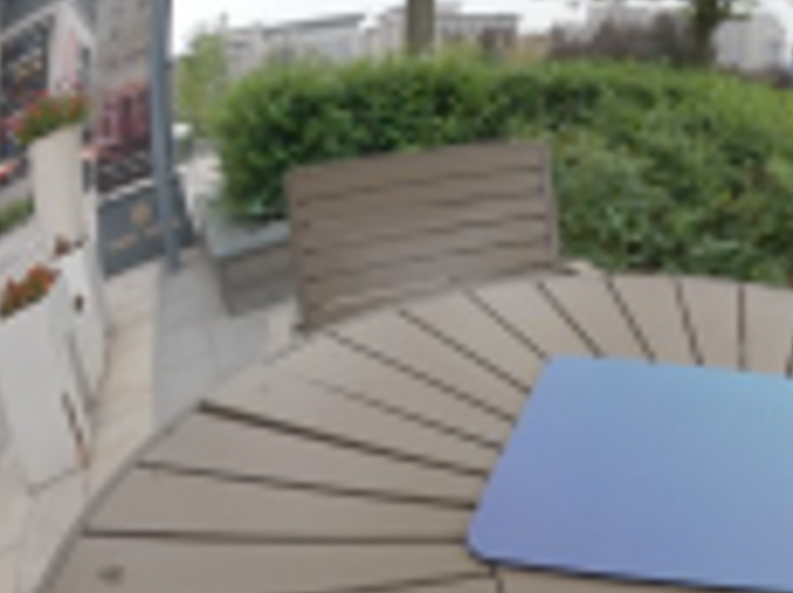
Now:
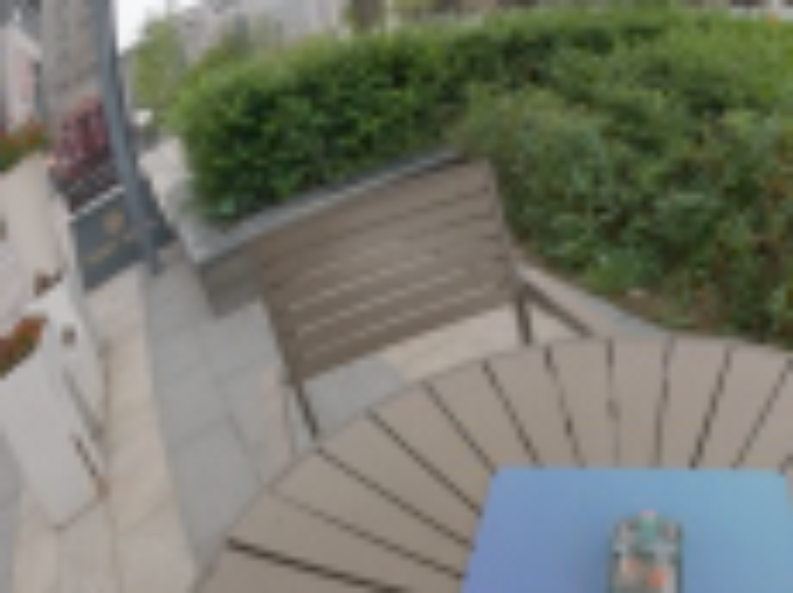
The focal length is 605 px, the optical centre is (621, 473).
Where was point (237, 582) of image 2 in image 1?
[202, 444]
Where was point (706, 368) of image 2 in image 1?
[787, 307]
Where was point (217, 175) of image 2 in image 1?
[251, 173]
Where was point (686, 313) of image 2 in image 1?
hidden
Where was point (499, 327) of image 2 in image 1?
hidden
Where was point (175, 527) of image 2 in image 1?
hidden
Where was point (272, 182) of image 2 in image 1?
hidden
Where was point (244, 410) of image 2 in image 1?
hidden
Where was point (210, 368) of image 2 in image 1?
[215, 362]
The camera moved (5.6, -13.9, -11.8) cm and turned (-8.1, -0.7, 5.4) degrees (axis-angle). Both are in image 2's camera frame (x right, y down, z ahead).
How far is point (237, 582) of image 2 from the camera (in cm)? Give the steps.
Same point in image 1: (202, 444)
Lens distortion: too large to triangulate
Depth by eye ≈ 45.4 cm
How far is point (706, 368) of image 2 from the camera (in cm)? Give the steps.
Same point in image 1: (787, 307)
Lens distortion: too large to triangulate
Depth by eye ≈ 65.3 cm
